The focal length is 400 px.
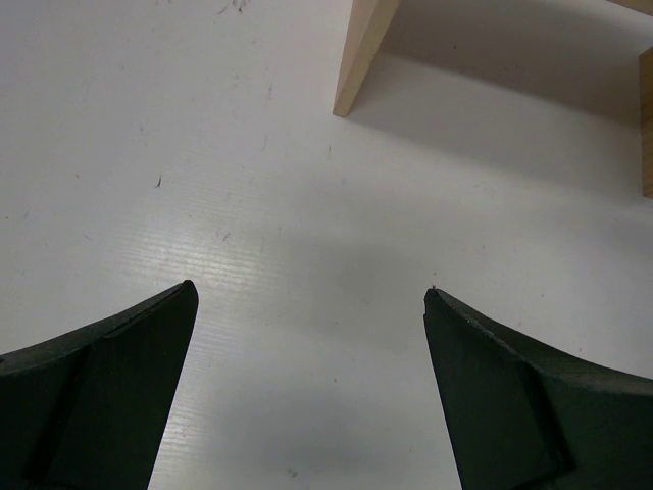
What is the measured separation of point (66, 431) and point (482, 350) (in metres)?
0.090

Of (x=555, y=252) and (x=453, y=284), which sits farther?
(x=555, y=252)

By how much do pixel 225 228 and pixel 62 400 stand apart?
0.989 ft

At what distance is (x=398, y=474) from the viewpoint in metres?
0.356

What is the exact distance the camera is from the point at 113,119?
0.369 m

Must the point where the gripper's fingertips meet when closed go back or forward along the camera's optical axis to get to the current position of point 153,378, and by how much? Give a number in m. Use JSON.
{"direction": "back", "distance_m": 0.035}

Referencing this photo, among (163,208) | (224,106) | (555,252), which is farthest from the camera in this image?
(555,252)

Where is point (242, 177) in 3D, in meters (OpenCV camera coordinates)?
(-0.079, -0.067, 0.382)

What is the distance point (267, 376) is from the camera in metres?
0.352

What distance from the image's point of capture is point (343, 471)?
0.348 meters

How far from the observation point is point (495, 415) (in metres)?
0.087

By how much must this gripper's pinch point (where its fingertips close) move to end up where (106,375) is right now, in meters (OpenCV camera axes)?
(-0.044, 0.011, -0.060)

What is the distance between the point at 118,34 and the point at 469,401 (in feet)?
1.465

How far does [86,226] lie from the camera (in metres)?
0.347

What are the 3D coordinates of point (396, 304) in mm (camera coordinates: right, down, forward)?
(69, 55, 386)

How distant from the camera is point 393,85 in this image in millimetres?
434

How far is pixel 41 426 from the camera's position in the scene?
0.070 m

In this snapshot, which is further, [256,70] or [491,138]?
[491,138]

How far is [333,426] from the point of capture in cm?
35.4

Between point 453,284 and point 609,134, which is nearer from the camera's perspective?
point 453,284

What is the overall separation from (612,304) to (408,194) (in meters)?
0.258

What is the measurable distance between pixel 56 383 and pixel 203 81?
1.243 ft

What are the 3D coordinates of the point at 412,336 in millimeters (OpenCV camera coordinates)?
(84, 85, 383)

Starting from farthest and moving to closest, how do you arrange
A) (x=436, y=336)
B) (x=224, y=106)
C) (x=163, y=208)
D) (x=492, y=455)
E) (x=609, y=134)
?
(x=609, y=134), (x=224, y=106), (x=163, y=208), (x=436, y=336), (x=492, y=455)

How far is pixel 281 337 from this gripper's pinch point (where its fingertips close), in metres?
0.223

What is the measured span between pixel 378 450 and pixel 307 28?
1.411 feet

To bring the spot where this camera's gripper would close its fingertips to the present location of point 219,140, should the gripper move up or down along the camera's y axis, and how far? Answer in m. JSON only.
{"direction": "up", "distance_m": 0.121}
